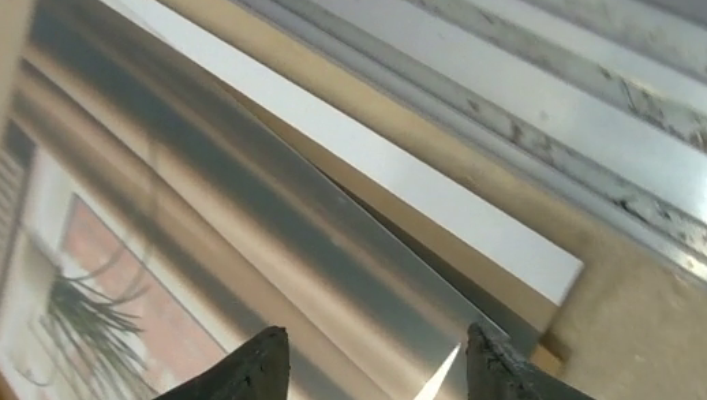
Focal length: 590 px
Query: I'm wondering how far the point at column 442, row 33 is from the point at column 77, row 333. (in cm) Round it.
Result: Around 29 cm
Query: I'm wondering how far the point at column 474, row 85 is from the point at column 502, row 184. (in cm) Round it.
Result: Around 5 cm
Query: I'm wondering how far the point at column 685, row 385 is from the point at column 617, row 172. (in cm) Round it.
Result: Around 7 cm
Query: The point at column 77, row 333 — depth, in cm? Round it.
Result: Around 38 cm
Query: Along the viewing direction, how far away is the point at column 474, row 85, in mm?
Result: Around 238 mm
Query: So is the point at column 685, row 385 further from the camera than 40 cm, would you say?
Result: No
